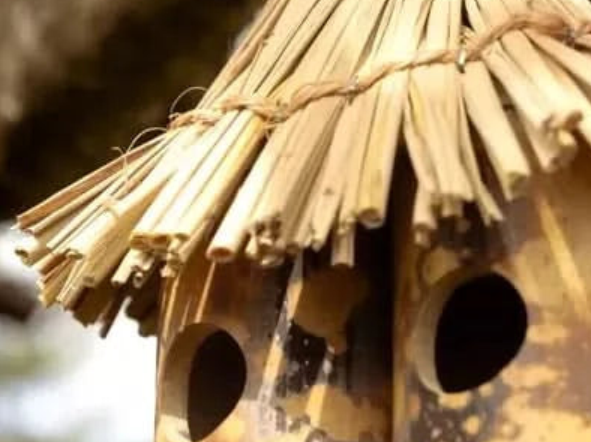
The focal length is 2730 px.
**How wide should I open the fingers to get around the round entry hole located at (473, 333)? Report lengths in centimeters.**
That'd be about 2.9cm.

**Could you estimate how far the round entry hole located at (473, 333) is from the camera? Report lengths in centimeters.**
77.5cm.

